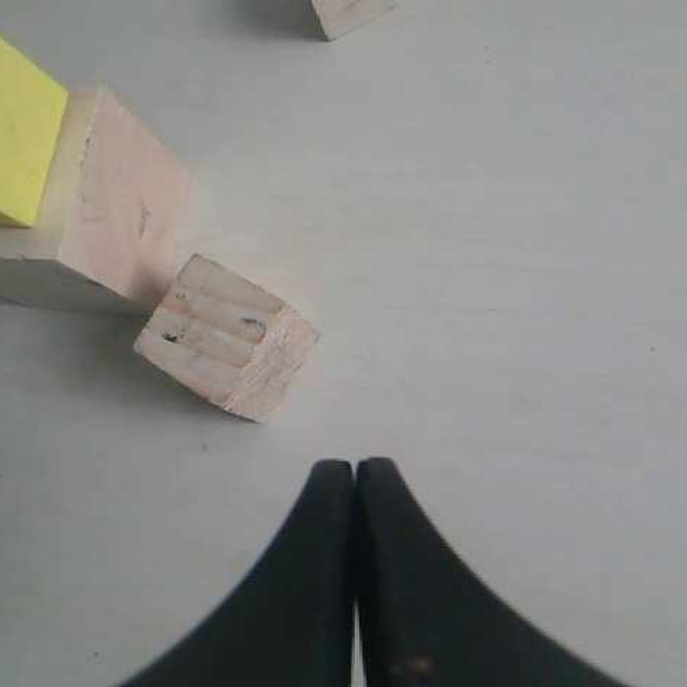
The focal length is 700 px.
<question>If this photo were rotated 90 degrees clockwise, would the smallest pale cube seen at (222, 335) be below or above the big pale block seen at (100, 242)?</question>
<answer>below</answer>
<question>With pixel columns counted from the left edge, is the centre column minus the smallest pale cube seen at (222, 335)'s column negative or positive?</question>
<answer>positive</answer>
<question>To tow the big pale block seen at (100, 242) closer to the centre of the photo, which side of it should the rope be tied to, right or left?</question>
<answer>right</answer>
